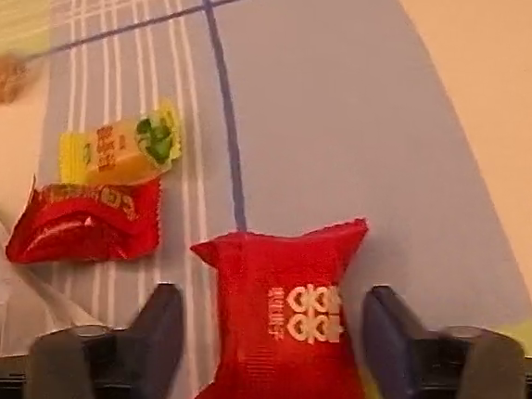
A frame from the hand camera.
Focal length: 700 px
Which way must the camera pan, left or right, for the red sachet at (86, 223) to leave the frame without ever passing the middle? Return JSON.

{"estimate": "right"}

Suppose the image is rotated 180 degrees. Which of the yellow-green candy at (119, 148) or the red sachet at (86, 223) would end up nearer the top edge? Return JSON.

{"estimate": "the red sachet"}

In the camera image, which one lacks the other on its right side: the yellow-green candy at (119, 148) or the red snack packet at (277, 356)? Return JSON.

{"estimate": "the red snack packet"}

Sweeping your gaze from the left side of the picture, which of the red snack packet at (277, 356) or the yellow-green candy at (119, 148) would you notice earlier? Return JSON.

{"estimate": "the yellow-green candy"}

